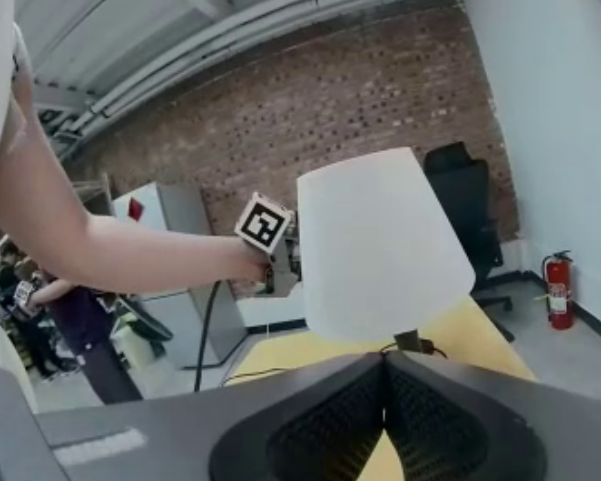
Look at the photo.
Estimate the extra distance from the camera to pixel (207, 258) compared with the lamp @ (373, 242). ~160 mm.
Work out how far pixel (480, 349) is from the camera's viewpoint. ~405 mm.
Has pixel (447, 402) got more than 30 mm of space between it and the camera? (Y/N) Y.
depth of pixel (157, 51) ~2327 mm.
